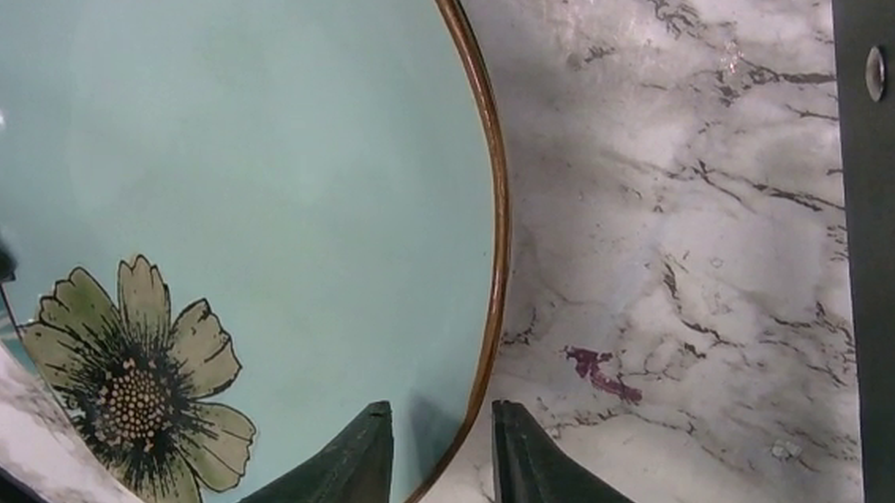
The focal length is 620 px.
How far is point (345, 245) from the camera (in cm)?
18.0
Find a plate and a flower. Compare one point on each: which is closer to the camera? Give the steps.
Plate: at (241, 174), depth ≈ 18.6 cm
Flower: at (133, 370), depth ≈ 21.1 cm
Compare the depths: 18.6 < 21.1
Closer to the camera: plate
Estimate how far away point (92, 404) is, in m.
0.217
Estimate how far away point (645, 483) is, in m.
0.192
